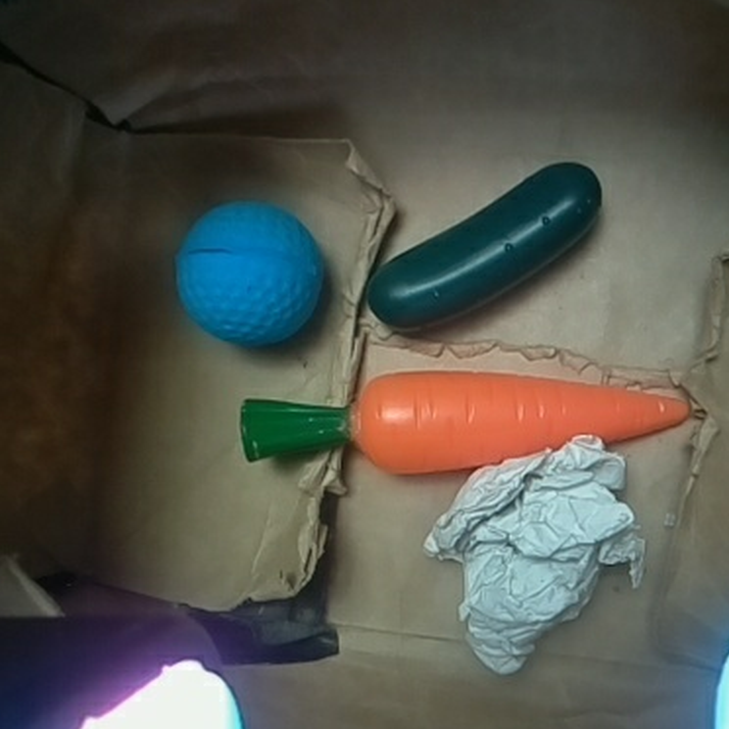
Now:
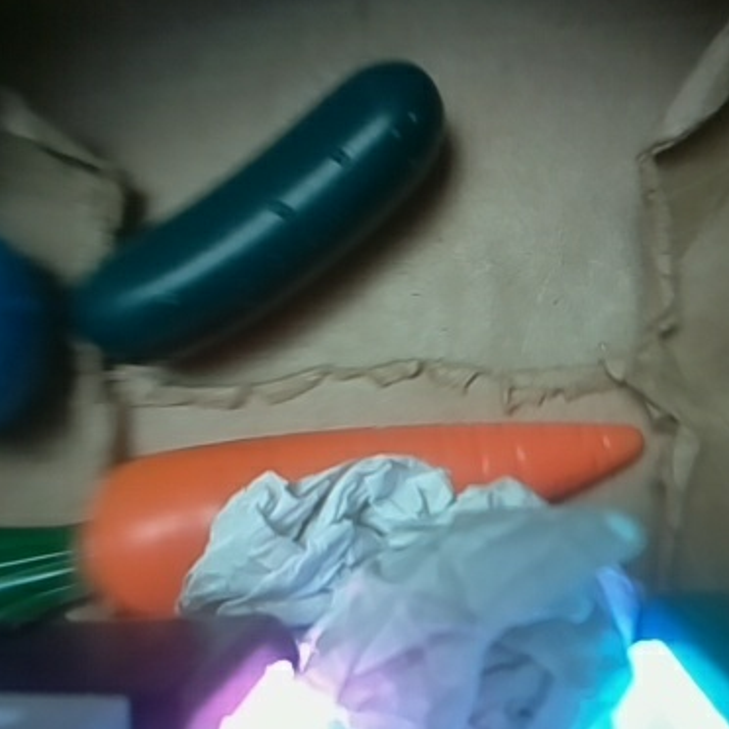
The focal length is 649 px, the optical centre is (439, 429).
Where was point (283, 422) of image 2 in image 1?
[464, 370]
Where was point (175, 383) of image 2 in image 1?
[400, 333]
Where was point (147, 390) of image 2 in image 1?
[383, 335]
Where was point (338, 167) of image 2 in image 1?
[541, 225]
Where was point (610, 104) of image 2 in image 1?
[702, 216]
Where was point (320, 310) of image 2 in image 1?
[500, 306]
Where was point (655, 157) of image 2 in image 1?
[723, 261]
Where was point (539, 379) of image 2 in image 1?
[627, 373]
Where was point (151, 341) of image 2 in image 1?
[410, 307]
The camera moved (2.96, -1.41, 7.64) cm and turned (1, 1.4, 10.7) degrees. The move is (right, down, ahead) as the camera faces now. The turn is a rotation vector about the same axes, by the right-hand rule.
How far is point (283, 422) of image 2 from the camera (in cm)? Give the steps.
Same point in image 1: (464, 370)
Lens distortion: small
Without the rotation = (464, 370) rotated by (-1, -1.4, -10.7) degrees = (438, 379)
Shift in x = 438 - 283 = 155 px
Pixels from centre = 438 - 439 = -1 px
Depth = (focal length × move right - pixels from centre × move ahead) / shift = (649 × 2.96 - (-1) × 7.64) / 155 = (1921.04 - (-7.64)) / 155 = 1928.68 / 155 = 12.4 cm
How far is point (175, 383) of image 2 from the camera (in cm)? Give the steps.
Same point in image 1: (400, 333)
Lens distortion: small
Without the rotation = (400, 333) rotated by (-1, -1.4, -10.7) degrees = (368, 355)
Shift in x = 368 - 175 = 193 px
Pixels from centre = 368 - 439 = -71 px
Depth = (focal length × move right - pixels from centre × move ahead) / shift = (649 × 2.96 - (-71) × 7.64) / 193 = (1921.04 - (-542.44)) / 193 = 2463.48 / 193 = 12.8 cm
